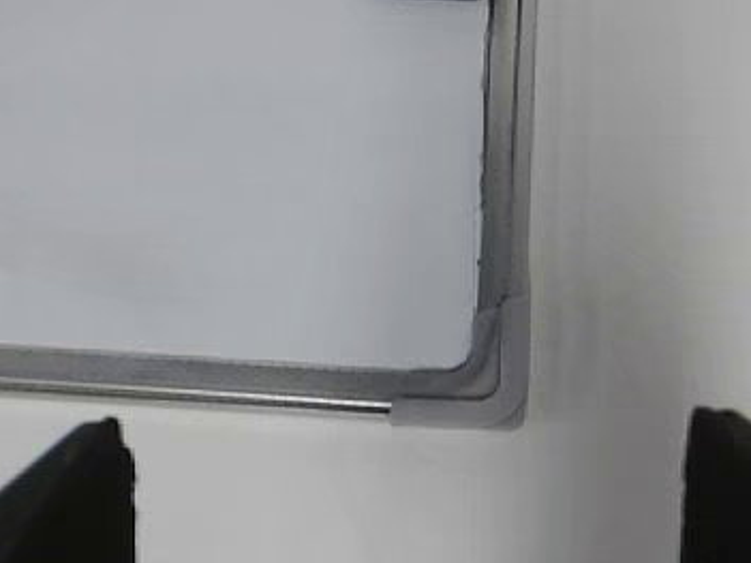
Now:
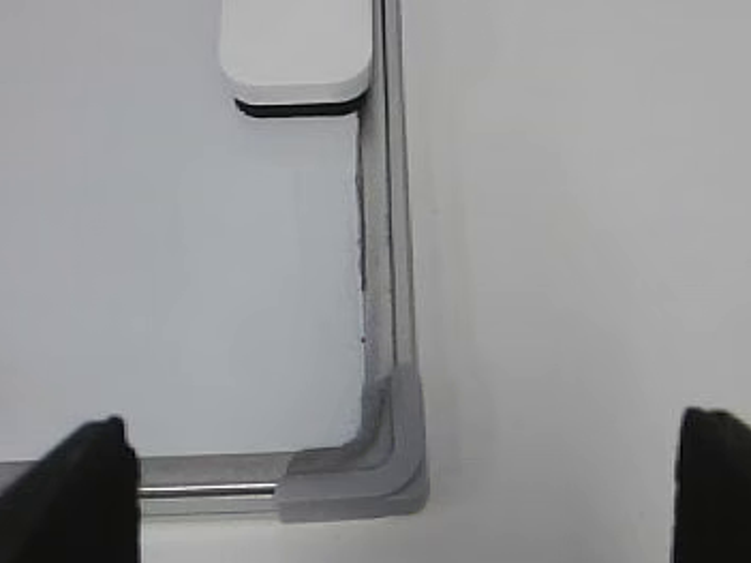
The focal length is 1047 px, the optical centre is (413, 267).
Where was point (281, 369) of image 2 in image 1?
[400, 285]
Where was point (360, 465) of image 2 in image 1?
[467, 393]
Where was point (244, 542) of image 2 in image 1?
[362, 443]
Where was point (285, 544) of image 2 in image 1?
[397, 449]
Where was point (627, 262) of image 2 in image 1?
[743, 194]
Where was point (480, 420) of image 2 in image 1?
[579, 350]
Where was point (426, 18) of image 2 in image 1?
out of view
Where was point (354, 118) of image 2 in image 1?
[485, 6]
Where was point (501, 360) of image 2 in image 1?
[605, 290]
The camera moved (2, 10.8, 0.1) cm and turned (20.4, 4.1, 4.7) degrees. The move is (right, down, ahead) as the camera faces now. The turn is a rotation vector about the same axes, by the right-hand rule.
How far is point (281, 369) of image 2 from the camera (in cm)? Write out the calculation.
In image 1: (400, 285)
Lens distortion: small
Without the rotation = (400, 285) rotated by (-20.4, -4.1, -4.7) degrees = (338, 682)
Shift in y = 682 - 369 = 313 px
Pixels from centre = 682 - 267 = 415 px
Depth = (focal length * move down - pixels from centre * move ahead) / shift = (1047 * 10.8 - 415 * 0.1) / 313 = (11307.6 - 41.5) / 313 = 11266.1 / 313 = 36.0 cm
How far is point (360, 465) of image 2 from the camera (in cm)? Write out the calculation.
In image 1: (467, 393)
Lens distortion: small
Without the rotation = (467, 393) rotated by (-20.4, -4.1, -4.7) degrees = (421, 803)
Shift in y = 803 - 465 = 338 px
Pixels from centre = 803 - 267 = 536 px
Depth = (focal length * move down - pixels from centre * move ahead) / shift = (1047 * 10.8 - 536 * 0.1) / 338 = (11307.6 - 53.6) / 338 = 11254 / 338 = 33.3 cm
